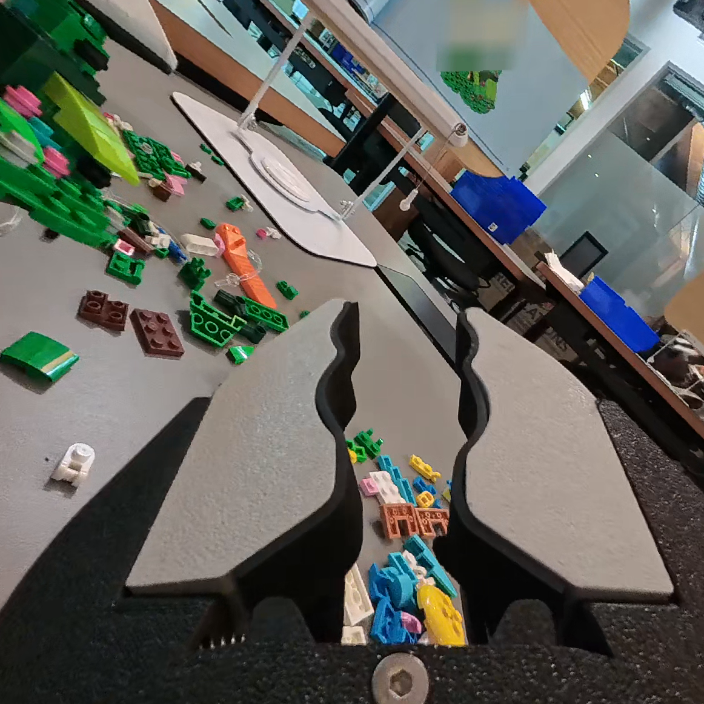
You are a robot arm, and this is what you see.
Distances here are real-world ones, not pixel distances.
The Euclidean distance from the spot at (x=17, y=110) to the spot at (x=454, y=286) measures 374cm.
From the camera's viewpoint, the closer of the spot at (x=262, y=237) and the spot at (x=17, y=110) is the spot at (x=17, y=110).
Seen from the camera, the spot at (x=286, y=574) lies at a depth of 7cm.
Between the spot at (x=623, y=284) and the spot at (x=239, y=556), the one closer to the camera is the spot at (x=239, y=556).
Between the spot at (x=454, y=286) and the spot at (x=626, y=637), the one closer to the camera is the spot at (x=626, y=637).
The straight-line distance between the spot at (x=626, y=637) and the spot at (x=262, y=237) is 37cm.
